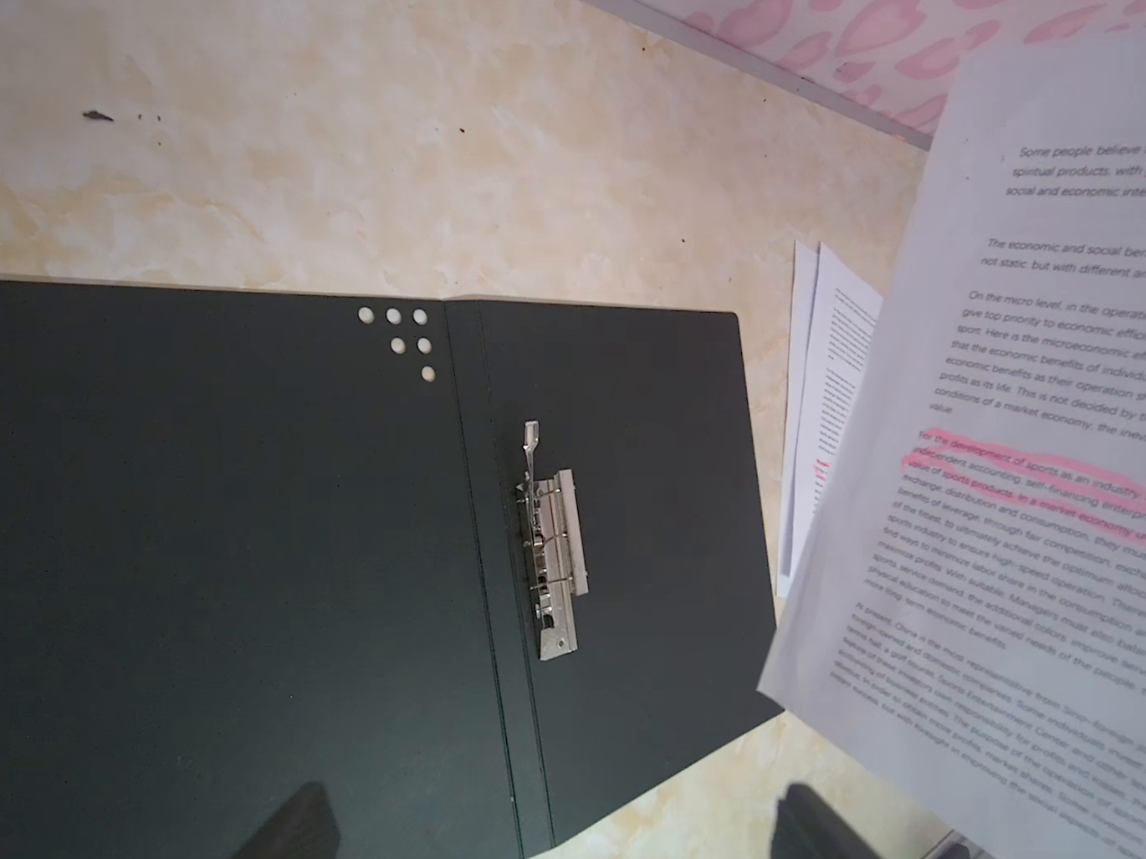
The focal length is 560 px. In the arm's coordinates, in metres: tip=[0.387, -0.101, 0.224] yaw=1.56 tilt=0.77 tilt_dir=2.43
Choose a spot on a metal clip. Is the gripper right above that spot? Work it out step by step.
Metal clip: pixel (550, 543)
Where the gripper would land: (312, 646)
Offset right in the picture ≈ 0.125 m
Offset up in the picture ≈ 0.047 m
Picture right, in the arm's axes = (cos(yaw), sin(yaw)) = (cos(1.56), sin(1.56)) = (0.011, 1.000)
Picture up, in the arm's axes = (-sin(yaw), cos(yaw)) = (-1.000, 0.011)
Move = offset right * picture right + offset up * picture up = 0.125 * (0.011, 1.000) + 0.047 * (-1.000, 0.011) = (-0.046, 0.126) m
Goal = tip + move = (0.387, -0.101) + (-0.046, 0.126) = (0.341, 0.025) m
Distance to move = sqrt((-0.046)^2 + 0.126^2) = 0.134 m
Lined up (within 0.02 m)? 0.134 >= 0.02, so no
